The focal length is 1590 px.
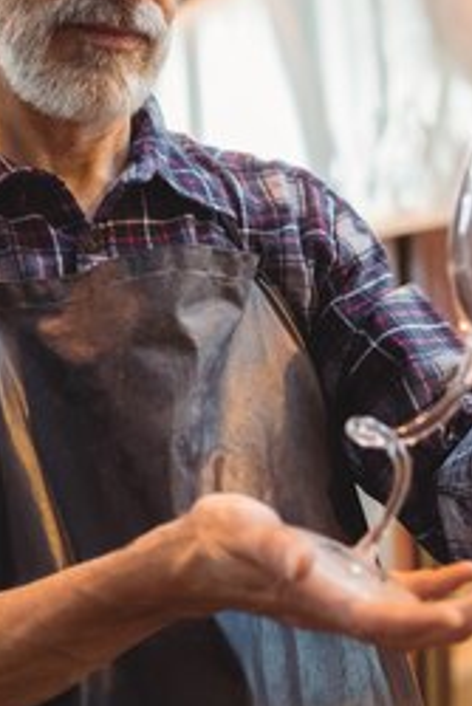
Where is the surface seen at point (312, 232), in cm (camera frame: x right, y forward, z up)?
(8, 158, 12)

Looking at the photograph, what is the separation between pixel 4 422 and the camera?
137cm

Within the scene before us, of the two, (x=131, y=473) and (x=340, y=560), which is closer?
(x=340, y=560)

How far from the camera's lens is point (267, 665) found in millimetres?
1350

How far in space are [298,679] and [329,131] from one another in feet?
8.74

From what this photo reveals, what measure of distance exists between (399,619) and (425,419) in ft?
0.64

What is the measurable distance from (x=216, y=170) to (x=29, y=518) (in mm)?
417

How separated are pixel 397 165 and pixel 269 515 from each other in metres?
2.84

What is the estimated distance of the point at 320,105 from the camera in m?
3.92

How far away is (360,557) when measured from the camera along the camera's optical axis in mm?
1064

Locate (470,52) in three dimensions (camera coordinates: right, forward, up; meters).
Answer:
(0.55, 3.69, 0.70)

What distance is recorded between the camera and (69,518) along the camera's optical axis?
1.36m

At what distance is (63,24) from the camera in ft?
4.66

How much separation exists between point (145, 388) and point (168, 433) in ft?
0.15

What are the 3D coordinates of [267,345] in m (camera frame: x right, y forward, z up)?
(0.03, 1.46, 0.01)

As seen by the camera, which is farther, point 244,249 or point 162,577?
point 244,249

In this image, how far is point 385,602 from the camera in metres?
0.98

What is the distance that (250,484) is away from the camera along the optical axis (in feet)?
4.53

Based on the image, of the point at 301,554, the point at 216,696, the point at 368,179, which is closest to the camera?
the point at 301,554

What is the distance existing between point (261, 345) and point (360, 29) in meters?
2.54

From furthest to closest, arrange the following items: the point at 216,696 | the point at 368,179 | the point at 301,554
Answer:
the point at 368,179 → the point at 216,696 → the point at 301,554

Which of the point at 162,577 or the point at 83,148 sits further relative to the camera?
the point at 83,148

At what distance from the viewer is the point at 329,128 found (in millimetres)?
3892
